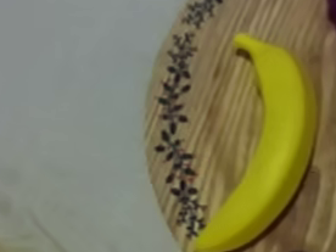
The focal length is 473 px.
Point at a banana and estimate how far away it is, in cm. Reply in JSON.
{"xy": [269, 145], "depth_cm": 29.6}
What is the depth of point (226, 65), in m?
0.352
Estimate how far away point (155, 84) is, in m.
0.359
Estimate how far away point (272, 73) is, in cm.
30.6
